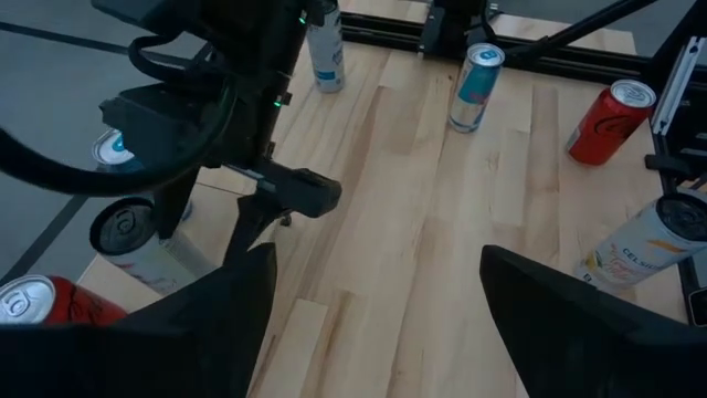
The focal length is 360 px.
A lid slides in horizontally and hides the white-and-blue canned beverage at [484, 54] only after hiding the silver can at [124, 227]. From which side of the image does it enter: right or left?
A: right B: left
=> B: left
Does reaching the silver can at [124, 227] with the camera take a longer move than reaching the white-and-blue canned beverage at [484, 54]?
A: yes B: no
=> B: no
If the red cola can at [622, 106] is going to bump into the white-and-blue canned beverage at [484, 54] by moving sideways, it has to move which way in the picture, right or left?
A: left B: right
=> A: left
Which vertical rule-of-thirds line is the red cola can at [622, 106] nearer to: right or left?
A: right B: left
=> A: right
